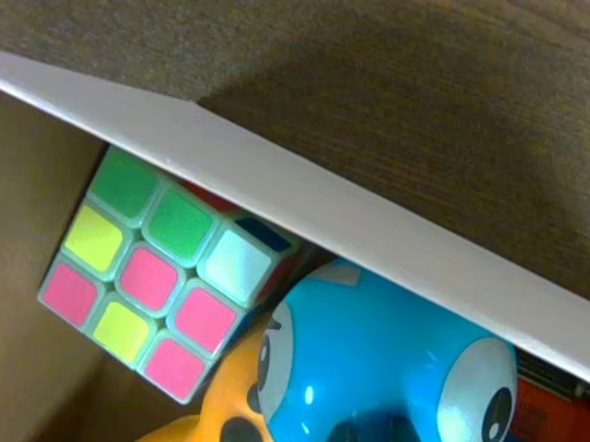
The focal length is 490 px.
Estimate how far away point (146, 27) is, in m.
0.18
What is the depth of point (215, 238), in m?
0.14
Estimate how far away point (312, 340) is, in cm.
9.9
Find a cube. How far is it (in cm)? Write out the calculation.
Position in the image: (149, 278)
Edge pixels: (122, 261), (175, 297)
Apparent size = √((175 − 122)² + (297 − 261)²) = 64 px
Physical size ≈ 1.9 cm
Depth = focal length × physical size / apparent size = 490 × 1.9 / 64 = 14.5 cm
